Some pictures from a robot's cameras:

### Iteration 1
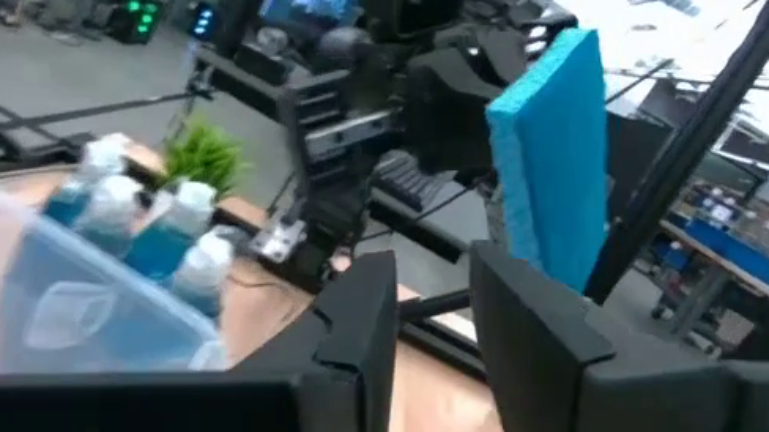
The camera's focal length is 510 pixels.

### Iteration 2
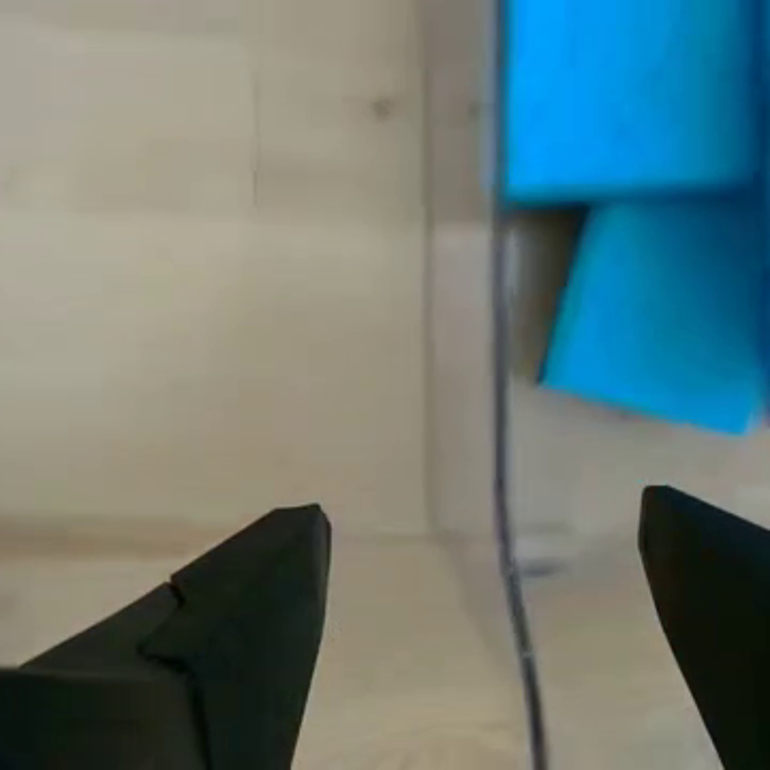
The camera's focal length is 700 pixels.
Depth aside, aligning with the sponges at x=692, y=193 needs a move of 54 millimetres right and 44 millimetres up.
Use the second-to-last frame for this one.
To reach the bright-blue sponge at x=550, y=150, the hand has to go right.
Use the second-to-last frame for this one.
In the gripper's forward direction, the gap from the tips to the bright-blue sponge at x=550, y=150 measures 73 millimetres.
